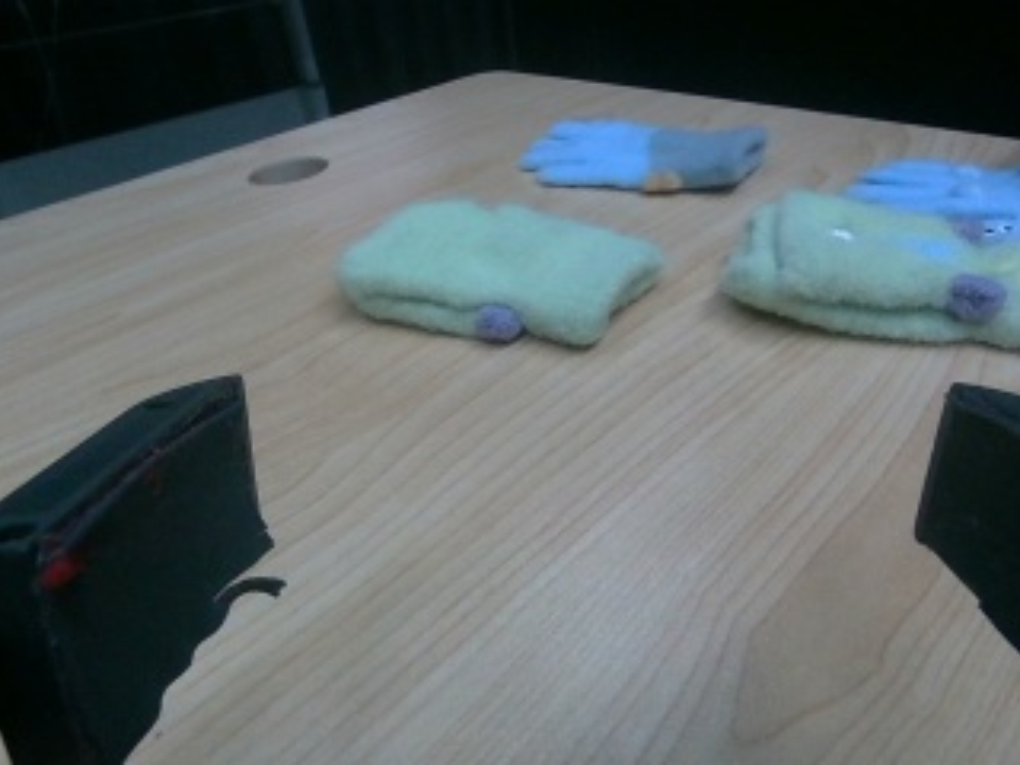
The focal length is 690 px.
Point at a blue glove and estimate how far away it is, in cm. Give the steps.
Location: (623, 154)
Opposite edges: (528, 151), (760, 162)
Size in the image = √((760 − 528)² + (162 − 151)²) = 232 px
Actual size ≈ 12.8 cm
Depth = focal length × actual size ÷ size in the image = 690 × 12.8 ÷ 232 = 38.1 cm
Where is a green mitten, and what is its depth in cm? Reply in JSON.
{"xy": [862, 269], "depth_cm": 22.0}
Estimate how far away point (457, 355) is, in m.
0.24
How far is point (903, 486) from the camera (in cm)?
17.4
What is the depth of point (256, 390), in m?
0.23
